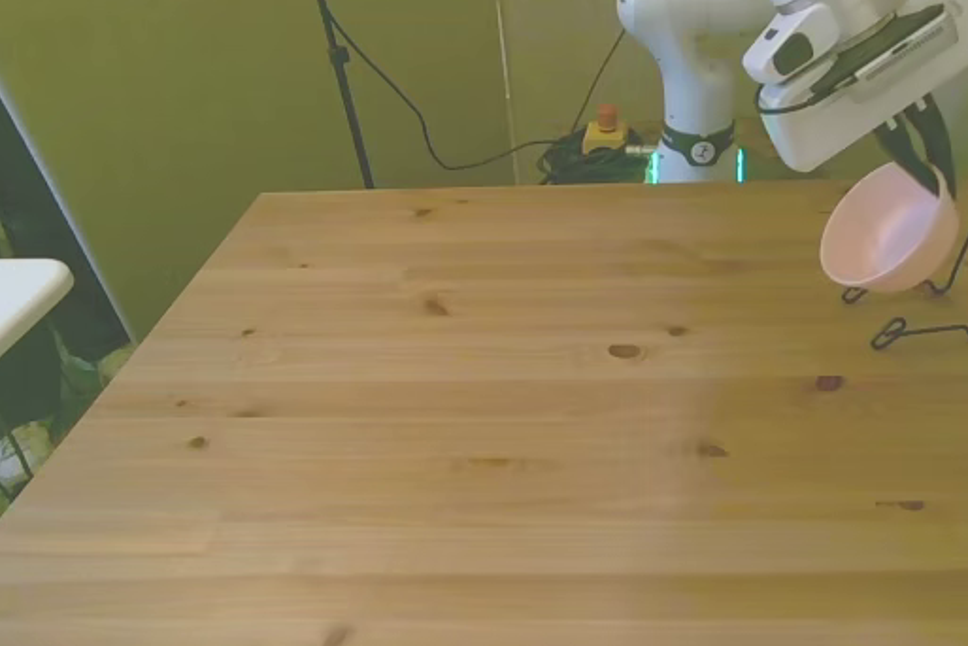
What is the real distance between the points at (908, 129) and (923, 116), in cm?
1.5
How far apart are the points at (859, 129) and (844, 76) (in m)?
0.04
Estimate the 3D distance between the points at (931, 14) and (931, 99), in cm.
6.7
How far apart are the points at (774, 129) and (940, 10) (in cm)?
15.3
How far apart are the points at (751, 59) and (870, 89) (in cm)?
9.6
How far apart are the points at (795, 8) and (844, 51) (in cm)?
5.4
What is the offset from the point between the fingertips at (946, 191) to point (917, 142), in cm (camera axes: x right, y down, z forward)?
-3.6, -3.9, -2.7
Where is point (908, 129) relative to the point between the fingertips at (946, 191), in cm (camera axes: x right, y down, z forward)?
-4.6, -4.9, -3.1
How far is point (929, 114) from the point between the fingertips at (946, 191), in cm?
7.6
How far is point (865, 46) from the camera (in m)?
0.57
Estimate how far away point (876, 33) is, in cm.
56.6
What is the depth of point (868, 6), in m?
0.54
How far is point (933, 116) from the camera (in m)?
0.61
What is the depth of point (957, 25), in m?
0.58
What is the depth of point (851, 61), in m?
0.58
